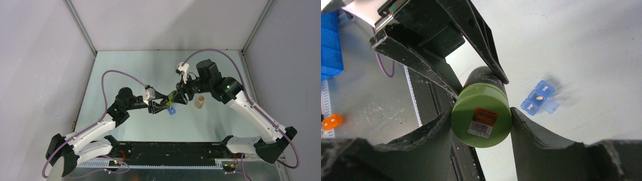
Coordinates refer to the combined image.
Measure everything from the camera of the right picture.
(1) Which is further off, the blue pill organizer near (528, 105) or the cap near (480, 124)? Format: JSON
Solution: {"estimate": "blue pill organizer"}
(2) Is the spot at pixel (596, 77) or is the spot at pixel (368, 98) the farther one from the camera? Format: JSON
Solution: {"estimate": "spot at pixel (368, 98)"}
(3) What is the direct line distance between the blue pill organizer near (528, 105) and the cap near (480, 124), in cm? Format: JSON
Solution: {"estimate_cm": 28.7}
(4) When you look at this photo, can you tell me which of the two, the spot at pixel (412, 25) or the spot at pixel (632, 28), is positioned farther away from the camera that took it? Format: JSON
Solution: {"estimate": "spot at pixel (632, 28)"}
(5) Please tell me the depth of the spot at pixel (399, 34) as seen from the camera. Measure in cm. Format: JSON
Solution: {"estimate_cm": 15.6}
(6) Find the distance between the spot at pixel (596, 77) and the spot at pixel (399, 34). Measure in cm. Format: JSON
Solution: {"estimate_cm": 41.9}
